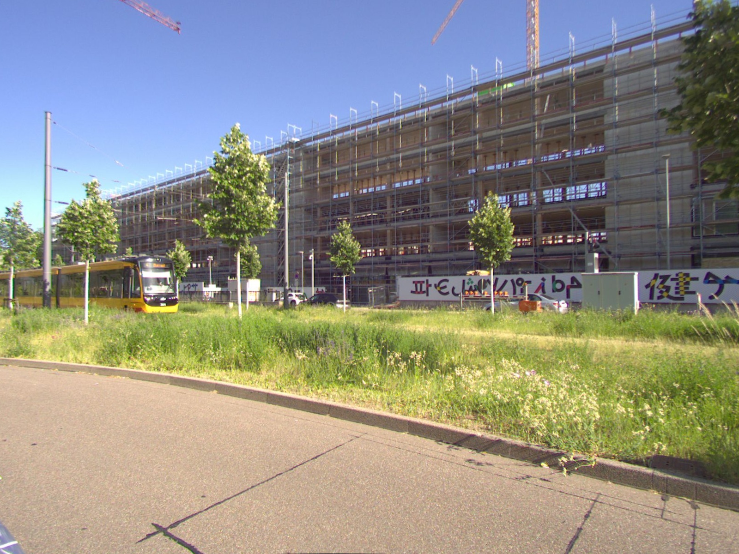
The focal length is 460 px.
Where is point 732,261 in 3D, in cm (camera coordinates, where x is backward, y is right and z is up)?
(-2991, 2211, 96)

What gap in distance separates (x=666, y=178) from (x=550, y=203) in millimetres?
8077

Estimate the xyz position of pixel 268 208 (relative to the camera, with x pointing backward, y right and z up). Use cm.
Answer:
(-1122, -250, 163)

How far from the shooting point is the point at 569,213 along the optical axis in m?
42.1

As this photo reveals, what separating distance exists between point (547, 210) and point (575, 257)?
14.8ft

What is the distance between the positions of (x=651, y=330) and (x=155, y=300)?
22.6 metres

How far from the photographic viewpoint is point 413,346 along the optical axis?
10308 mm

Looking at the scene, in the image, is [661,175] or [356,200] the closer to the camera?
[661,175]

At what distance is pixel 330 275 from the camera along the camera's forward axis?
63.8 meters

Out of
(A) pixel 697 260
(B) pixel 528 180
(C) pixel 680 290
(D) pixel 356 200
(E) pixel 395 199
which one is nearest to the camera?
(C) pixel 680 290

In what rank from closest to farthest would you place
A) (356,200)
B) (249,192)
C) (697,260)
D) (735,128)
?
(735,128) < (249,192) < (697,260) < (356,200)

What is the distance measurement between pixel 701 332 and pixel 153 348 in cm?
1412

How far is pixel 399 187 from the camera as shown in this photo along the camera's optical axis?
56.9 m

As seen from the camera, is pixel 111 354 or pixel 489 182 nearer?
pixel 111 354

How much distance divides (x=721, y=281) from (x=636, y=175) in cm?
1094

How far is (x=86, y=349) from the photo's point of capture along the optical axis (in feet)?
30.2

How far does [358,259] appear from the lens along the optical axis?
29236 millimetres

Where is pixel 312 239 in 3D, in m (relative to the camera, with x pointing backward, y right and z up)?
(-57.28, -7.19, 4.52)

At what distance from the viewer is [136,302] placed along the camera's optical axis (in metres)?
24.1

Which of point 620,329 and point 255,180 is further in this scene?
point 620,329

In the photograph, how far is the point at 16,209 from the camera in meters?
23.3

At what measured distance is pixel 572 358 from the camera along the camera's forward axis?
9231mm

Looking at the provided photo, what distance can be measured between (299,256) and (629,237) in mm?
36140
